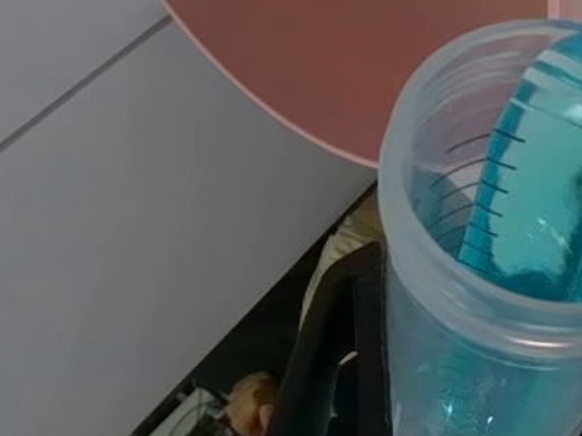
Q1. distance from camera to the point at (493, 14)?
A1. About 25.9 cm.

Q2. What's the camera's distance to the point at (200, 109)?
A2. About 51.1 cm.

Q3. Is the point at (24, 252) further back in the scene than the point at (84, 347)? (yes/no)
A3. No.

